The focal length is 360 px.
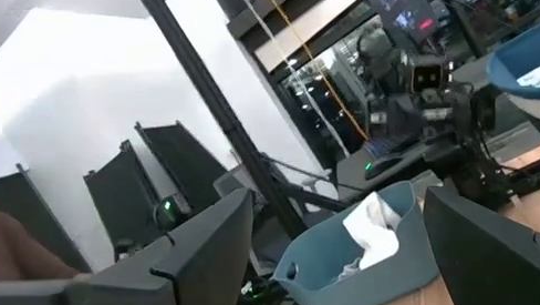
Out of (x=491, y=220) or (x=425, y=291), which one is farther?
(x=425, y=291)

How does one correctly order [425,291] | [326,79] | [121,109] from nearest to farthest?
[425,291] → [121,109] → [326,79]

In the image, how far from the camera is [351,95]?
4007 millimetres

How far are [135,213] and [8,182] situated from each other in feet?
2.908

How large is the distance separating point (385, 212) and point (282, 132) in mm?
3210

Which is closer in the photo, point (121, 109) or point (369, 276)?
point (369, 276)

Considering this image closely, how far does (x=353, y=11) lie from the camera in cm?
404.8

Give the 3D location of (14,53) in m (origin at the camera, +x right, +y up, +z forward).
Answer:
(-2.244, 0.878, 3.371)

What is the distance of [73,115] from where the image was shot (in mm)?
3268

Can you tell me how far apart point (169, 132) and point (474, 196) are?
2.835 m

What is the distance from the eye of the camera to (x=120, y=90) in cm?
333.6

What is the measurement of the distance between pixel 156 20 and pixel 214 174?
2.463m

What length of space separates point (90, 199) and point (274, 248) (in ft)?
6.031

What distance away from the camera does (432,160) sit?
2.052ft

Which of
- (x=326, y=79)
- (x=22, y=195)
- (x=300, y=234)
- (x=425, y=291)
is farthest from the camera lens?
(x=326, y=79)

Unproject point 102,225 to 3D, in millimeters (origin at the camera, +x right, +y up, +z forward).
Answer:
(-1412, -617, 3224)

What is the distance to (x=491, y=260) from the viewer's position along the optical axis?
0.069 metres

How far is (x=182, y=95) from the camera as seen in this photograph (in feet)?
11.566

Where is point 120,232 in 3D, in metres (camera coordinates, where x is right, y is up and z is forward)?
(-1.176, -0.628, 2.993)

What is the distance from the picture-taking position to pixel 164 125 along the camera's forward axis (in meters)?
3.197

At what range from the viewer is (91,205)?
326.5 centimetres

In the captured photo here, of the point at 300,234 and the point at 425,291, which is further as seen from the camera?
the point at 300,234

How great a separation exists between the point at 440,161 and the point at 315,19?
3898mm
